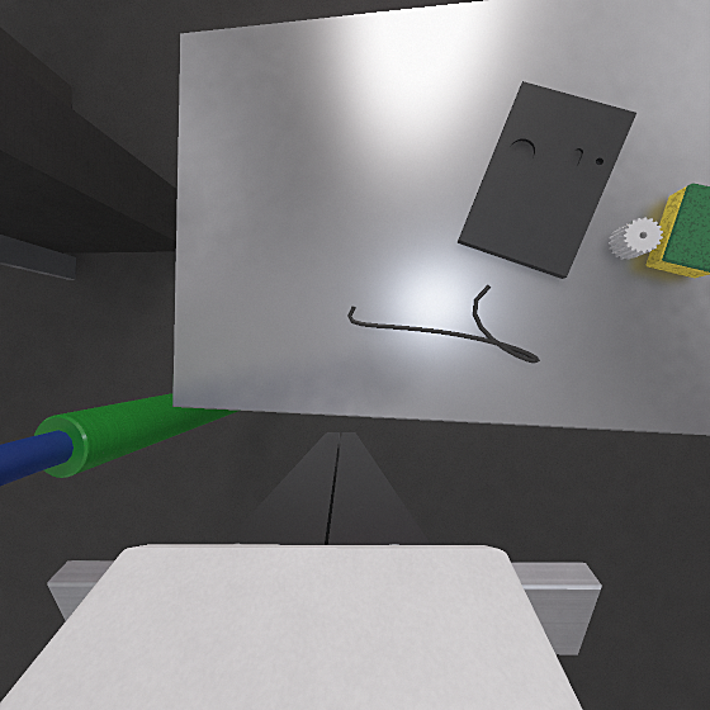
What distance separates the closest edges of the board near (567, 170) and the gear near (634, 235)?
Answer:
0.03 meters.
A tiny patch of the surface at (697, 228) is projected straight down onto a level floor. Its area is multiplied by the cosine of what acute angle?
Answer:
0 deg.
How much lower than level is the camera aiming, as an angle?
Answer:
83 deg.
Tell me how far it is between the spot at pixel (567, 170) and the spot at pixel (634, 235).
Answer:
0.11 meters.
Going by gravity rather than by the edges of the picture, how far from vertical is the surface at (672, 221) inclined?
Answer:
2 deg.
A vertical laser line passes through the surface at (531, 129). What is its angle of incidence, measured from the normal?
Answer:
0 deg.
